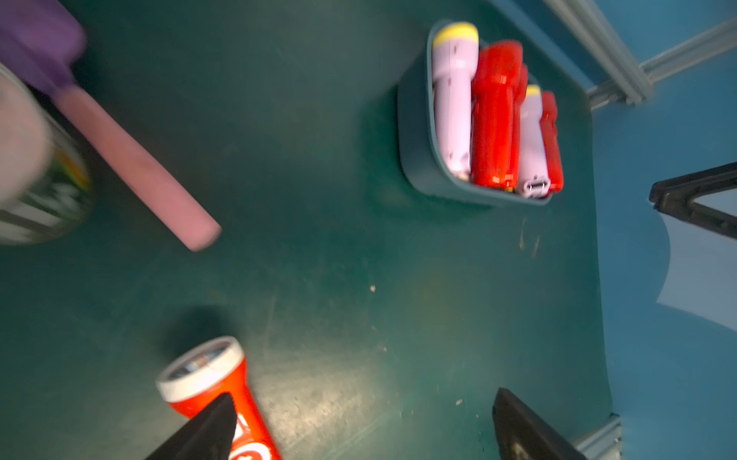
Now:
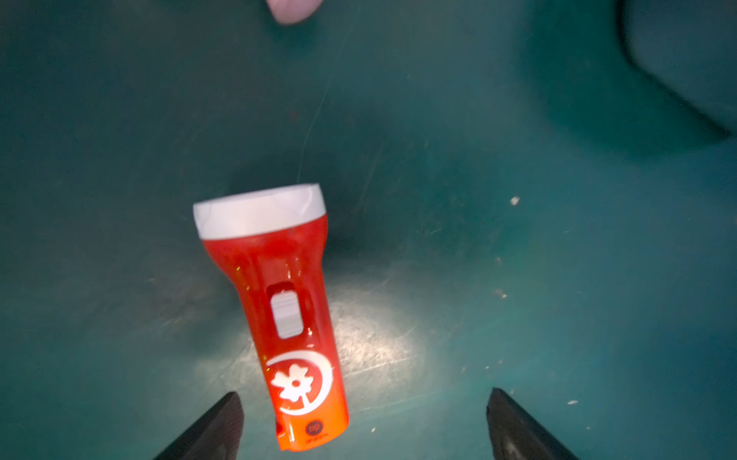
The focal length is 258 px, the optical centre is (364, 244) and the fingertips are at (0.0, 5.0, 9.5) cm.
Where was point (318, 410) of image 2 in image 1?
out of view
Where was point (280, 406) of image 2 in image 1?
out of view
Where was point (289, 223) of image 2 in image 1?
[222, 374]
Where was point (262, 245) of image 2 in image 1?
[208, 394]
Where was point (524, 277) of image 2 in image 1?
[395, 332]
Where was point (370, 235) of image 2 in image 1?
[280, 345]
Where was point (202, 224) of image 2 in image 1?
[166, 393]
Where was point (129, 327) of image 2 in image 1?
out of view
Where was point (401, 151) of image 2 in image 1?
[289, 287]
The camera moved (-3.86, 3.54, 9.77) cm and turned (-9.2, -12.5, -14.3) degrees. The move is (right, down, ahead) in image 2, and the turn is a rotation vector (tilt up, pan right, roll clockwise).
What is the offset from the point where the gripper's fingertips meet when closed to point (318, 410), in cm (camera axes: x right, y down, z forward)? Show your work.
In image 1: out of view, so can't triangulate
Estimated depth ≈ 10.9 cm
Right of the camera ≈ -2.0 cm
Down from the camera ≈ 6.6 cm
Offset = (right, down, depth) - fingertips = (-2.0, 6.6, 10.9) - (0.0, 5.0, 9.5) = (-2.0, 1.6, 1.4) cm
Between the fingers? no
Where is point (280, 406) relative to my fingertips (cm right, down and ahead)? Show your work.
In image 1: out of view, so can't triangulate
Estimated depth ≈ 10.7 cm
Right of the camera ≈ -3.5 cm
Down from the camera ≈ 6.3 cm
Offset = (right, down, depth) - fingertips = (-3.5, 6.3, 10.7) - (0.0, 5.0, 9.5) = (-3.5, 1.3, 1.2) cm
Between the fingers? maybe
